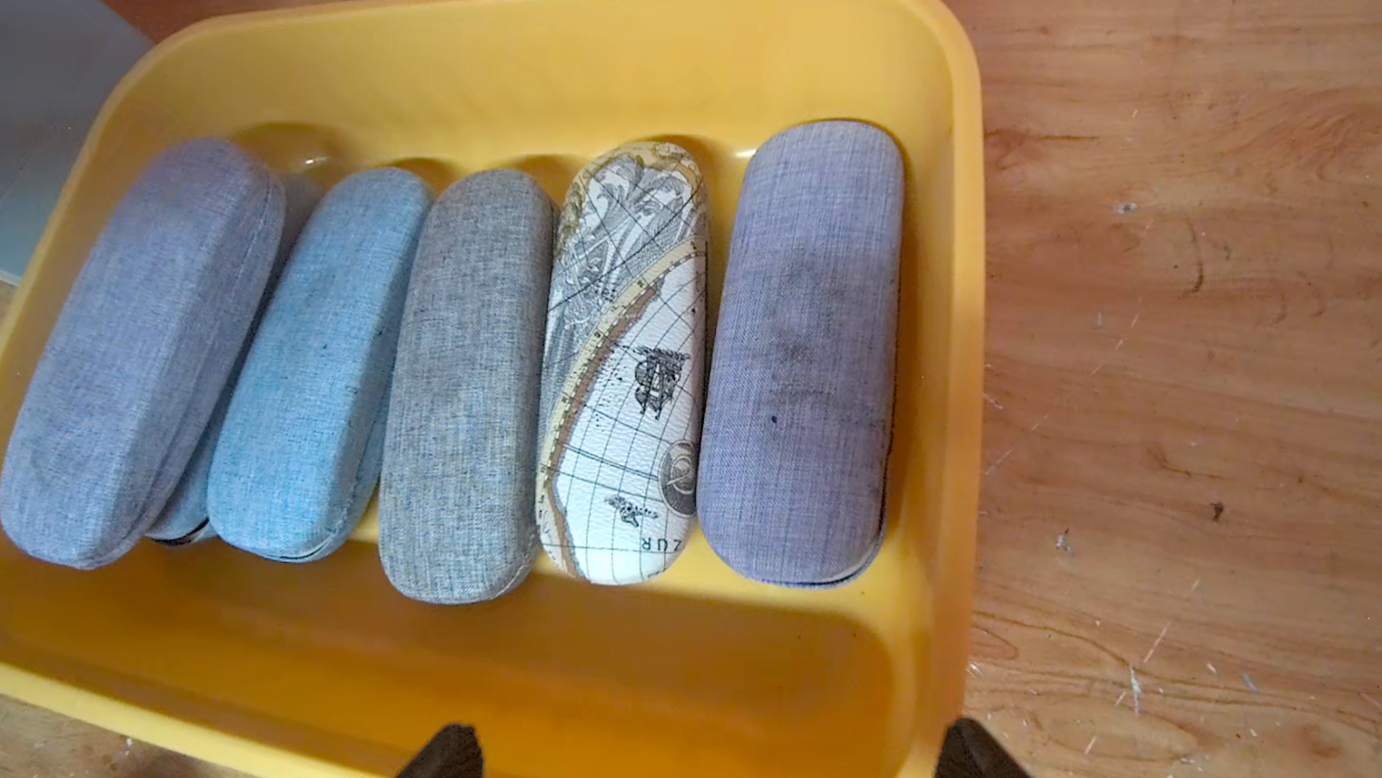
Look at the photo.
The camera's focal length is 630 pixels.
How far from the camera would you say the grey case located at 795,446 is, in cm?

19.8cm

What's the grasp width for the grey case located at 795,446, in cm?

6.0cm

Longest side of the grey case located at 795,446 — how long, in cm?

15.6cm

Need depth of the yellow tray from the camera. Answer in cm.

21.4cm

